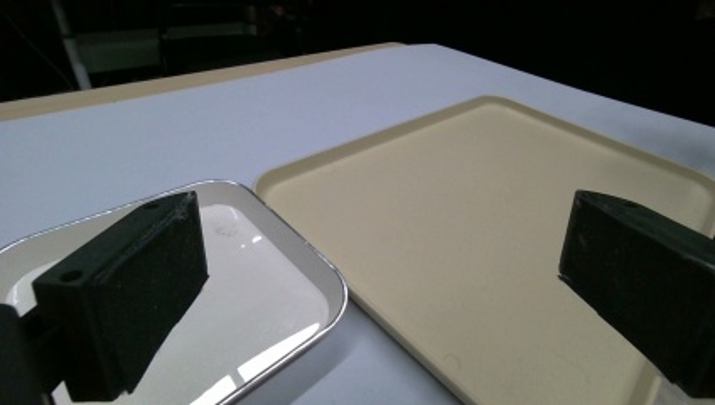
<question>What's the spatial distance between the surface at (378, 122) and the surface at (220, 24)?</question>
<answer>About 135.0 cm</answer>
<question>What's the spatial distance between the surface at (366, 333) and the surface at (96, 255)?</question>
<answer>About 15.8 cm</answer>
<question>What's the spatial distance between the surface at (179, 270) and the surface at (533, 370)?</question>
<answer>About 18.6 cm</answer>
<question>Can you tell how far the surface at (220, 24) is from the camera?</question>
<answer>About 146.0 cm</answer>
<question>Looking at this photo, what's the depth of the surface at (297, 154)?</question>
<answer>About 33.7 cm</answer>
